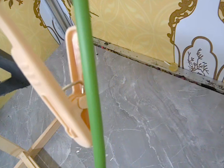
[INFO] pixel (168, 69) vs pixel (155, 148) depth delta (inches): 4.8
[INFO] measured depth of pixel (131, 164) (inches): 14.8
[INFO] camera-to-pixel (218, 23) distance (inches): 15.0
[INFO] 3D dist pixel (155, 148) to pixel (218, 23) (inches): 10.0
